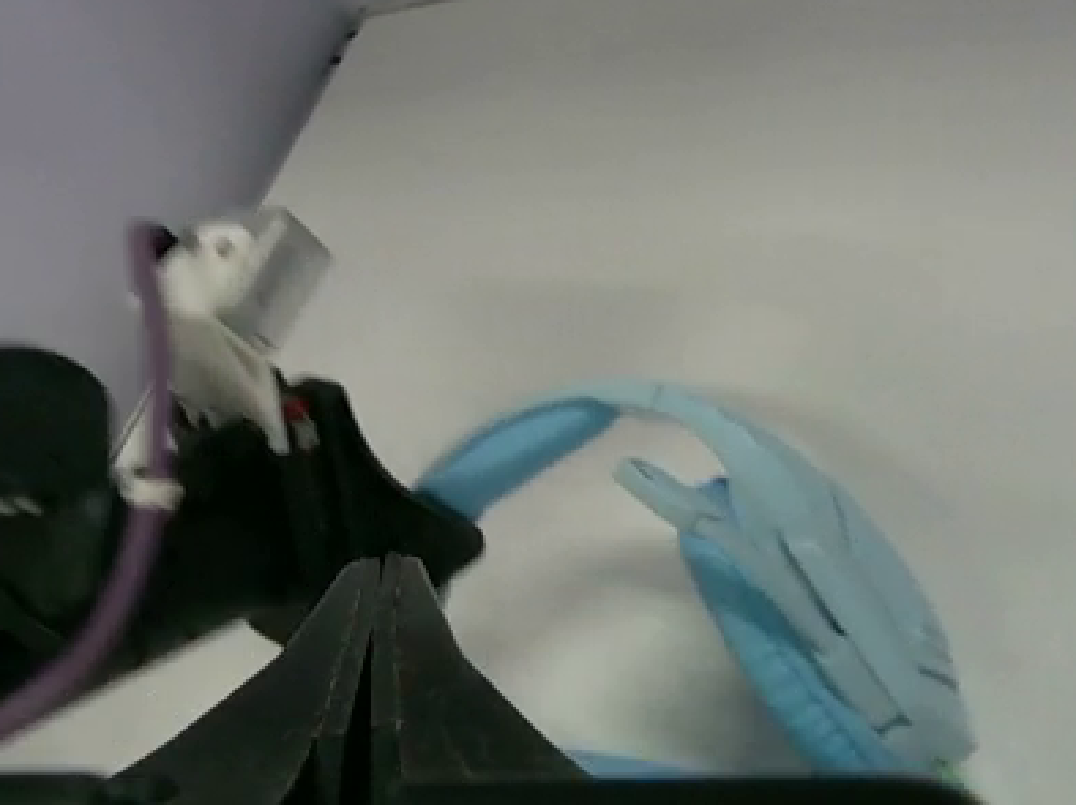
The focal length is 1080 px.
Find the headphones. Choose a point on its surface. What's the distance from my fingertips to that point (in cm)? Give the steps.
Where the fingertips would meet: at (385, 581), depth ~ 14.9 cm
Headphones: at (828, 623), depth ~ 32.5 cm
Forward = object depth - fingertip depth = 32.5 - 14.9 = 17.6 cm
Right of the fingertips ~ 12.8 cm
Down from the fingertips ~ 3.6 cm
Total distance = sqrt(forward**2 + right**2 + down**2) = sqrt(17.6**2 + 12.8**2 + 3.6**2) = 22.1 cm
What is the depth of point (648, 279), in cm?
57.5
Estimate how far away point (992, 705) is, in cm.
37.6
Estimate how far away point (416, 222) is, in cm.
72.7
